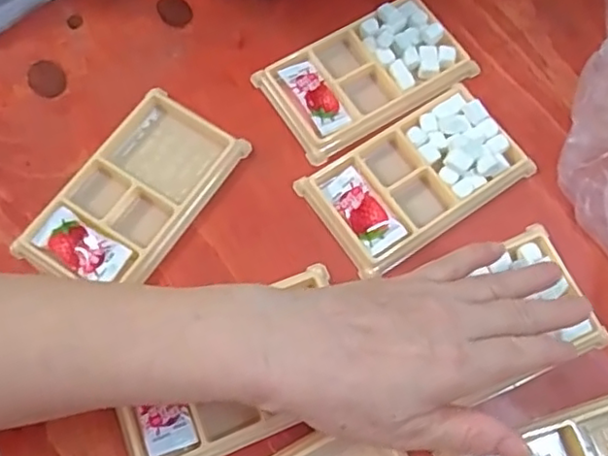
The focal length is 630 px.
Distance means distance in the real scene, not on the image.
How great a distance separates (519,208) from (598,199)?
4.8 centimetres

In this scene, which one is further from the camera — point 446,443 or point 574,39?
point 574,39

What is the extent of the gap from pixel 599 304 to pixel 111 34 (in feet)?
1.21

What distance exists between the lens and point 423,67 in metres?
0.43

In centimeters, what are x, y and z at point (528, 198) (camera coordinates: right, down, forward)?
(14.6, -1.9, 40.4)

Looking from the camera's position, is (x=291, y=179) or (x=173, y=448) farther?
(x=291, y=179)

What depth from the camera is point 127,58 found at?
1.402 ft

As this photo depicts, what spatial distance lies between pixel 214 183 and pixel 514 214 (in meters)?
0.19

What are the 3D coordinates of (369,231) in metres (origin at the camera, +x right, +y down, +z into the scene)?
(0.040, 0.002, 0.379)

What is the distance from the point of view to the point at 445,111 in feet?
1.35

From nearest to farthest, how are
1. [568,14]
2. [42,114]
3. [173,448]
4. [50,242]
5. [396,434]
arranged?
[396,434] → [173,448] → [50,242] → [42,114] → [568,14]

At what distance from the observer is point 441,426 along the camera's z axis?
0.29 meters

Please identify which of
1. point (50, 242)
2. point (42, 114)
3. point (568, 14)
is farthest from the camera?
point (568, 14)

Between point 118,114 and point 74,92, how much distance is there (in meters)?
0.04

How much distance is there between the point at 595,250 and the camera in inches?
15.41

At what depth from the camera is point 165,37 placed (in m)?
0.44

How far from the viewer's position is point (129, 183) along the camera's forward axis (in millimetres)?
387

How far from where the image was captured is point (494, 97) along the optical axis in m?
0.43

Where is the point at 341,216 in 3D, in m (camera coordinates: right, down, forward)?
(0.023, -0.007, 0.387)

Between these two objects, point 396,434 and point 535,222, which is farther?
point 535,222

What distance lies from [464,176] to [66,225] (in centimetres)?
24.7

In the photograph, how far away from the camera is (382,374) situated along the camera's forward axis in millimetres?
278

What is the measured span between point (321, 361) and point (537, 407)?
0.15 m
